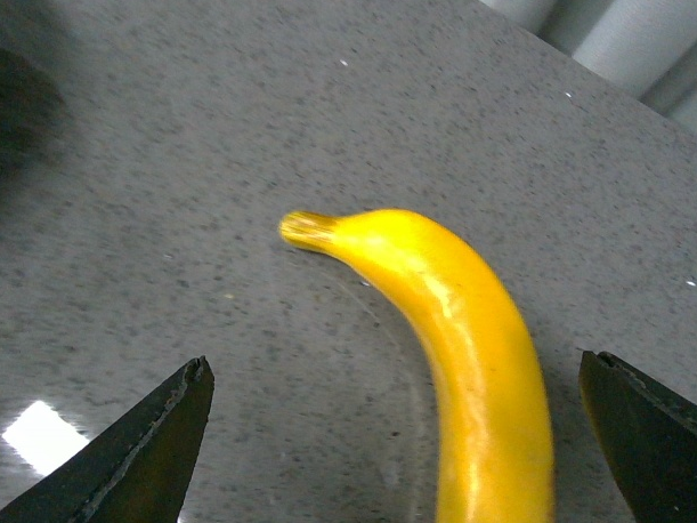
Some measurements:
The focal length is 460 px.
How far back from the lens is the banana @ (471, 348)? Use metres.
0.159 m.

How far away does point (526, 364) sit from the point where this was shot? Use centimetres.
15.8 cm.

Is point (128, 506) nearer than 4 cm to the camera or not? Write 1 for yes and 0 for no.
0

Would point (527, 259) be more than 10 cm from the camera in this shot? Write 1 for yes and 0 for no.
1

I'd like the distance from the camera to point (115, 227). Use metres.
0.200 m.

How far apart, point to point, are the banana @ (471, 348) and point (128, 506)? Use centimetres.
11.9 cm.

